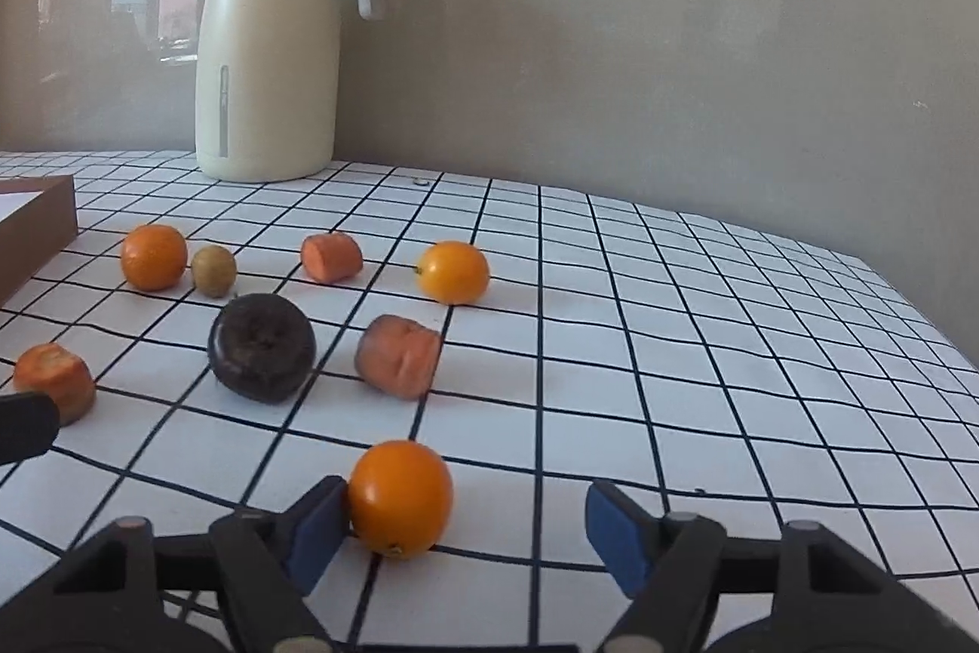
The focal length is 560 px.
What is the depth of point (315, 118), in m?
0.445
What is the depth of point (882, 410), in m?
0.256
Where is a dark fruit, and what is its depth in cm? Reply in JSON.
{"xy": [263, 340], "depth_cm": 20.2}
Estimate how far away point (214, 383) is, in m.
0.215
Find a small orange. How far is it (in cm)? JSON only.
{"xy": [401, 487], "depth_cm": 13.0}
